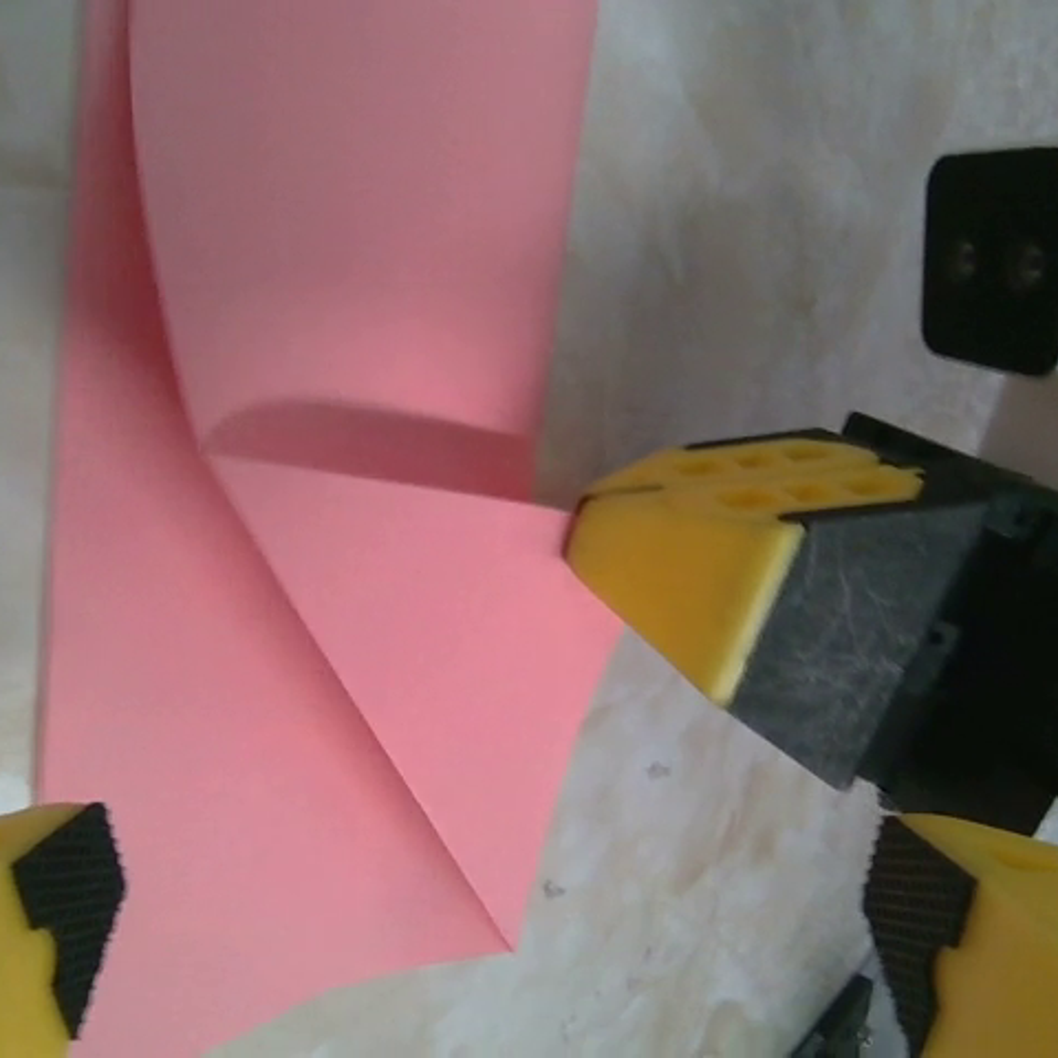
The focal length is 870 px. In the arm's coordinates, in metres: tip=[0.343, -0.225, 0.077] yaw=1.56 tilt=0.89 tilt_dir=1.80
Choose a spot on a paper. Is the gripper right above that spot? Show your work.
Paper: pixel (327, 655)
Where the gripper would land: (178, 688)
Error right in the picture ≈ 0.029 m
Error up in the picture ≈ -0.003 m
Picture right, in the arm's axes = (cos(yaw), sin(yaw)) = (cos(1.56), sin(1.56)) = (0.011, 1.000)
Picture up, in the arm's axes = (-sin(yaw), cos(yaw)) = (-1.000, 0.011)
Move = error right * picture right + error up * picture up = 0.029 * (0.011, 1.000) + (-0.003) * (-1.000, 0.011) = (0.003, 0.029) m
Goal = tip + move = (0.343, -0.225) + (0.003, 0.029) = (0.346, -0.196) m
Distance to move = sqrt(0.003^2 + 0.029^2) = 0.029 m
Lined up (within 0.02 m)? 0.029 >= 0.02, so no
